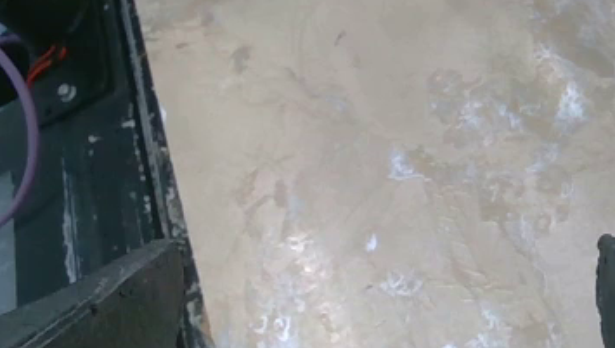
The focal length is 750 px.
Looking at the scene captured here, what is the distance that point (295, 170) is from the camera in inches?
18.49

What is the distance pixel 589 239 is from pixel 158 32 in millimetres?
372

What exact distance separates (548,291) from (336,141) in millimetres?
163

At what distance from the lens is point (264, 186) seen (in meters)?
0.48

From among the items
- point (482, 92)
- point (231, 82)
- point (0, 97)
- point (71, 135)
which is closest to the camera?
point (482, 92)

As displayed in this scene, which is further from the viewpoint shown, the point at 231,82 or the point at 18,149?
the point at 18,149

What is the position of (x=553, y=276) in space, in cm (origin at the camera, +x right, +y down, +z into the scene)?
(12.2, 5.0, 36.4)

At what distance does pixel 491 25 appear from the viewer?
1.457 ft

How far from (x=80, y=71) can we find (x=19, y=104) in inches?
2.63

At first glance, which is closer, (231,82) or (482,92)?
(482,92)

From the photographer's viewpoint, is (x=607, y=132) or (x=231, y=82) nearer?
(x=607, y=132)

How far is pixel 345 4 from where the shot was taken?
511 mm

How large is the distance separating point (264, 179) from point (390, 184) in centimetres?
8.8

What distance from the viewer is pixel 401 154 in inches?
17.19

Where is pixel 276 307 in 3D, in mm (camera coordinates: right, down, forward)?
(-16, 75, 435)

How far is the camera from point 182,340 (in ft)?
1.51

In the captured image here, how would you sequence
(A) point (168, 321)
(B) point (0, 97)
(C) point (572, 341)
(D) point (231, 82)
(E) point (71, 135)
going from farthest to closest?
(B) point (0, 97) → (E) point (71, 135) → (D) point (231, 82) → (C) point (572, 341) → (A) point (168, 321)

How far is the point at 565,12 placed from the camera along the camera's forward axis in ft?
1.38

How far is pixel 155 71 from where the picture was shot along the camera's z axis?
57.4 centimetres

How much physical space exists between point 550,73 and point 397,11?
0.390 feet

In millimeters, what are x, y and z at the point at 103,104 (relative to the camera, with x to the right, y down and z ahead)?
(-152, -53, 588)

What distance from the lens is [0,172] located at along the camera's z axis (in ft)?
2.00

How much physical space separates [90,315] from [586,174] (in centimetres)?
32.0
